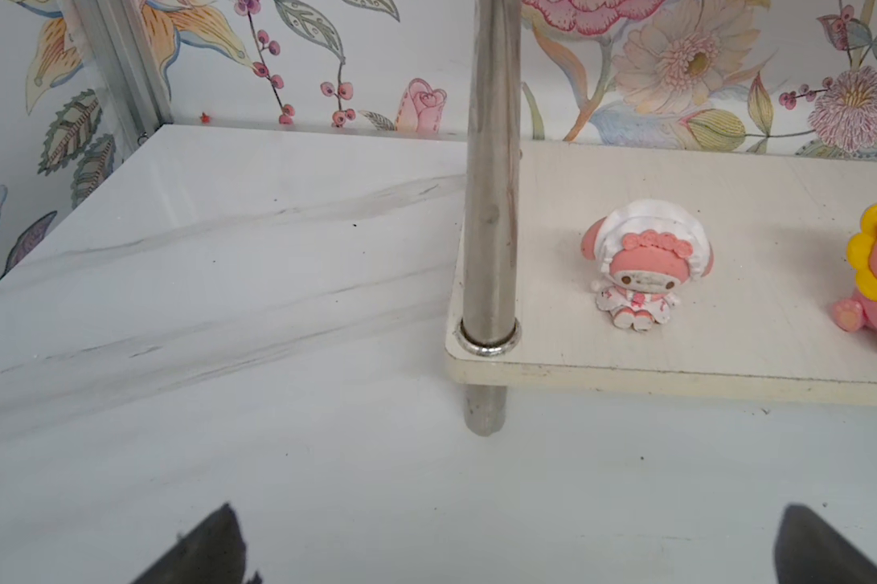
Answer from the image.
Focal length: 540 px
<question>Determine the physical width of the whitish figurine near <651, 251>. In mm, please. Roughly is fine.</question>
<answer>45</answer>
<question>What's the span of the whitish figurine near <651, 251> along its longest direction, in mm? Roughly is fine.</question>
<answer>63</answer>
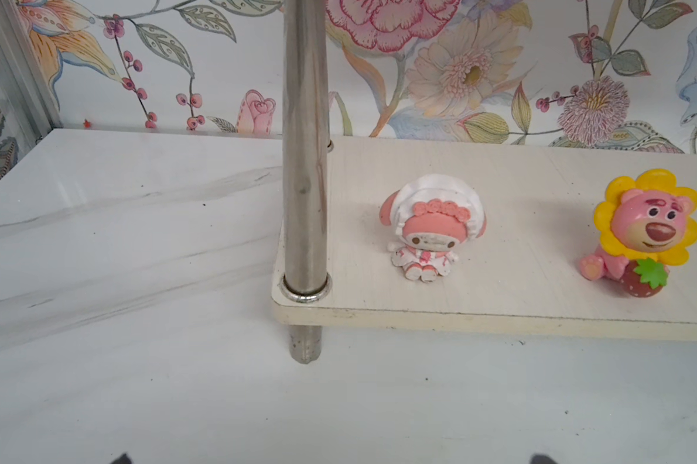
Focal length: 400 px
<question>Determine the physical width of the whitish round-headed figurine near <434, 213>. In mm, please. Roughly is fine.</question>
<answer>43</answer>
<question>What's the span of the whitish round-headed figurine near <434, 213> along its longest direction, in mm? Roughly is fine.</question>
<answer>64</answer>
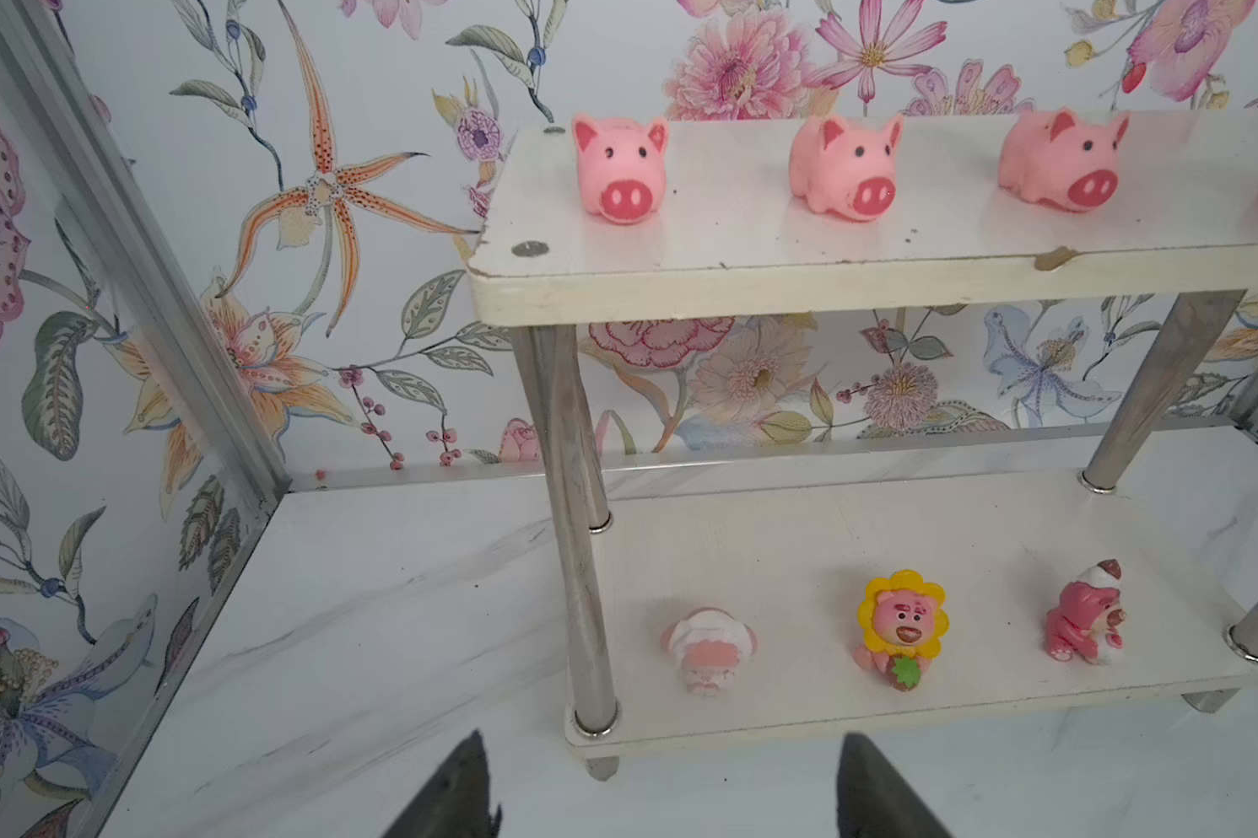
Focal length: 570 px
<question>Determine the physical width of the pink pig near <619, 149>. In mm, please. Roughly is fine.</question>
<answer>29</answer>
